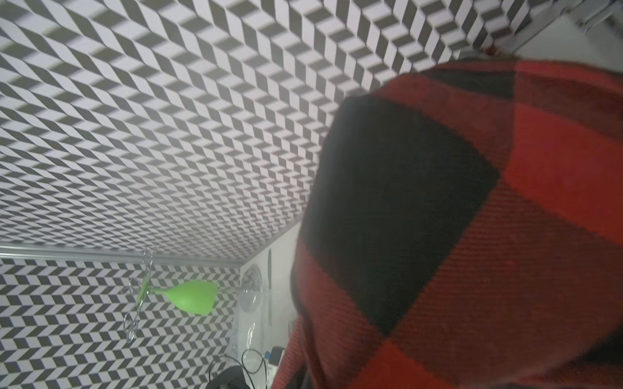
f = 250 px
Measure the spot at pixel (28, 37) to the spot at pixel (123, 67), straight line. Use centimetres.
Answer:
about 9 cm
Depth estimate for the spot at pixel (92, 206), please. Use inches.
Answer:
about 22 in
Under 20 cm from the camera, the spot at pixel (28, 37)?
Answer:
no
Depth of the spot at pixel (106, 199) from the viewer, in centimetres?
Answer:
about 55 cm
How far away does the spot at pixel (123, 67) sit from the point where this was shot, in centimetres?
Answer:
about 33 cm
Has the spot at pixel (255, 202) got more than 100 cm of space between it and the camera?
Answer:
no
